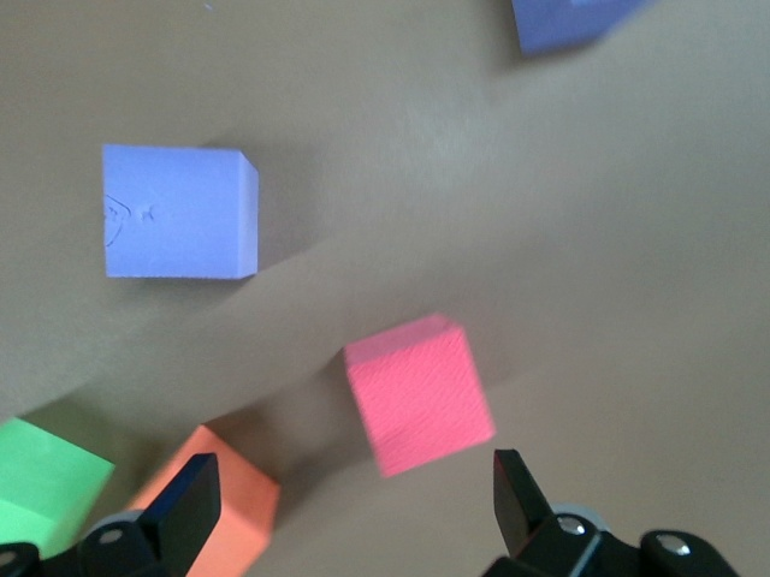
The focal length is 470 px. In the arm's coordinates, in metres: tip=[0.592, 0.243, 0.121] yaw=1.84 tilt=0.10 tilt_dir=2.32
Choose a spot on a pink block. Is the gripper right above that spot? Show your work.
Pink block: at (413, 378)
Spot straight below the gripper: (352, 402)
Offset right in the picture ≈ 0.031 m
Offset up in the picture ≈ 0.011 m
Picture right, in the arm's axes = (cos(yaw), sin(yaw)) = (cos(1.84), sin(1.84)) = (-0.266, 0.964)
Picture up, in the arm's axes = (-sin(yaw), cos(yaw)) = (-0.964, -0.266)
Move = offset right × picture right + offset up × picture up = 0.031 × (-0.266, 0.964) + 0.011 × (-0.964, -0.266) = (-0.019, 0.027) m
New position = tip + move = (0.592, 0.243) + (-0.019, 0.027) = (0.573, 0.270) m
Length of the move = √((-0.019)² + 0.027²) = 0.033 m
Lined up (within 0.02 m)? 0.033 ≥ 0.02, so no
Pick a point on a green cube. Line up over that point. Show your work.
Green cube: at (52, 480)
Spot straight below the gripper: (352, 402)
Offset right in the picture ≈ -0.156 m
Offset up in the picture ≈ -0.042 m
Picture right, in the arm's axes = (cos(yaw), sin(yaw)) = (cos(1.84), sin(1.84)) = (-0.266, 0.964)
Picture up, in the arm's axes = (-sin(yaw), cos(yaw)) = (-0.964, -0.266)
Move = offset right × picture right + offset up × picture up = -0.156 × (-0.266, 0.964) + (-0.042) × (-0.964, -0.266) = (0.082, -0.139) m
New position = tip + move = (0.592, 0.243) + (0.082, -0.139) = (0.674, 0.104) m
Length of the move = √(0.082² + (-0.139)²) = 0.161 m
Lined up already (within 0.02 m)? 0.161 ≥ 0.02, so no
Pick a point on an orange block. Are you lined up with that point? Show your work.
Orange block: at (238, 540)
Spot straight below the gripper: (352, 402)
Offset right in the picture ≈ -0.057 m
Offset up in the picture ≈ -0.069 m
Picture right, in the arm's axes = (cos(yaw), sin(yaw)) = (cos(1.84), sin(1.84)) = (-0.266, 0.964)
Picture up, in the arm's axes = (-sin(yaw), cos(yaw)) = (-0.964, -0.266)
Move = offset right × picture right + offset up × picture up = -0.057 × (-0.266, 0.964) + (-0.069) × (-0.964, -0.266) = (0.082, -0.037) m
New position = tip + move = (0.592, 0.243) + (0.082, -0.037) = (0.674, 0.206) m
Length of the move = √(0.082² + (-0.037)²) = 0.090 m
Lined up (within 0.02 m)? 0.090 ≥ 0.02, so no
